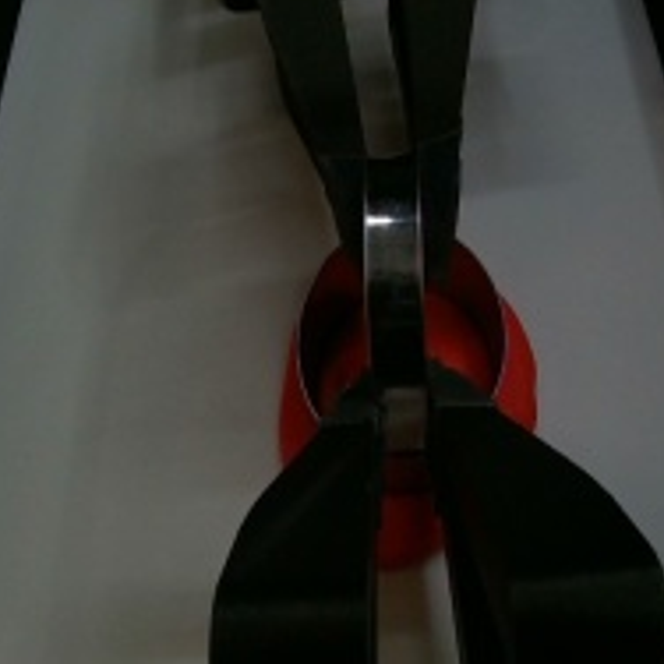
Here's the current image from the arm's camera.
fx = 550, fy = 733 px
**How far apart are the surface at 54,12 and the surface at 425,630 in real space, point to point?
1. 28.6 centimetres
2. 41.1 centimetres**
1

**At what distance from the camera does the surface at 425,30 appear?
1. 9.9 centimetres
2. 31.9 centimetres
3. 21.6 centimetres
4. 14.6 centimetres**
4

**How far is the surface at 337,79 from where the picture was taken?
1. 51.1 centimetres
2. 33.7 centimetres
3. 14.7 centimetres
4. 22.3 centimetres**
3

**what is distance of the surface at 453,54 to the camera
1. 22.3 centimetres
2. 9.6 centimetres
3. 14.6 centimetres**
3

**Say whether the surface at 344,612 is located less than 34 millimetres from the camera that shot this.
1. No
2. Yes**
1

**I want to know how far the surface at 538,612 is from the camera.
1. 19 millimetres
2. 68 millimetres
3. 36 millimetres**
2

